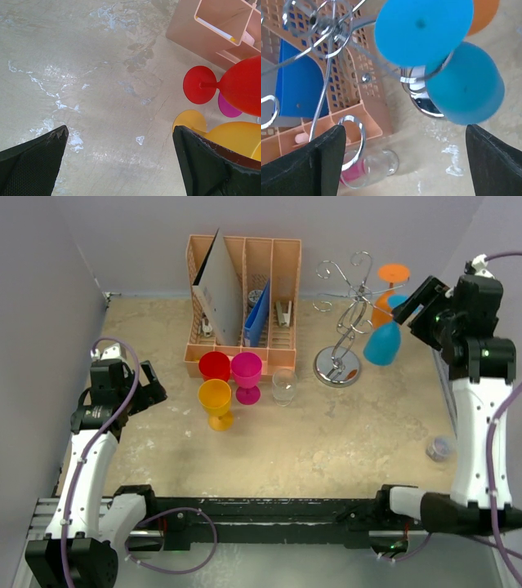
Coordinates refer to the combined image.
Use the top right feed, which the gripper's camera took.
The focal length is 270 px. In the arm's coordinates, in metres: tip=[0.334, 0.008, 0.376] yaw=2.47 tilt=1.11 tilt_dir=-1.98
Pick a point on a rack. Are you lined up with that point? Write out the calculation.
Rack: pixel (327, 24)
Going straight down, the gripper lands at: (505, 136)
Gap right in the picture: about -0.099 m
Gap up in the picture: about 0.097 m
Picture right, in the arm's axes = (cos(yaw), sin(yaw)) = (cos(2.47), sin(2.47)) = (-0.783, 0.622)
Picture up, in the arm's axes = (-sin(yaw), cos(yaw)) = (-0.622, -0.783)
Move = gap right * picture right + gap up * picture up = -0.099 * (-0.783, 0.622) + 0.097 * (-0.622, -0.783) = (0.017, -0.138) m
Target = tip + move = (0.334, 0.008) + (0.017, -0.138) = (0.351, -0.130) m
Length of the move = sqrt(0.017^2 + (-0.138)^2) = 0.139 m
Lined up (within 0.02 m)? 0.139 >= 0.02, so no
